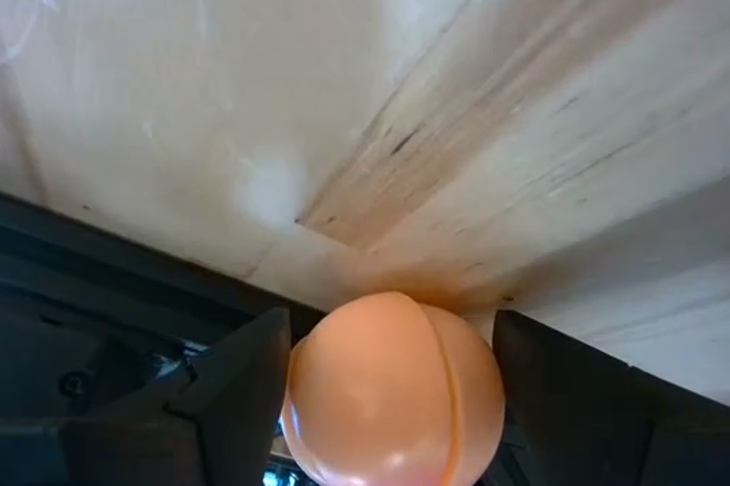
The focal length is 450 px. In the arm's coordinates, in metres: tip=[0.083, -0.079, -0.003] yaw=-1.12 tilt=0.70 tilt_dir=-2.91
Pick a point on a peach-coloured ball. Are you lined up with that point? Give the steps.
Peach-coloured ball: at (389, 403)
Spot straight below the gripper: (393, 328)
Error right in the picture ≈ 0.001 m
Error up in the picture ≈ 0.005 m, ignoring height (the point only appears below the landing spot because of the viewpoint)
Picture right, in the arm's axes = (cos(yaw), sin(yaw)) = (cos(-1.12), sin(-1.12)) = (0.436, -0.900)
Picture up, in the arm's axes = (-sin(yaw), cos(yaw)) = (0.900, 0.436)
Move = error right × picture right + error up × picture up = 0.001 × (0.436, -0.900) + 0.005 × (0.900, 0.436) = (0.005, 0.001) m
Target = tip + move = (0.083, -0.079) + (0.005, 0.001) = (0.088, -0.078) m
Distance to move = √(0.005² + 0.001²) = 0.005 m
Lined up (within 0.02 m)? 0.005 < 0.02, so yes
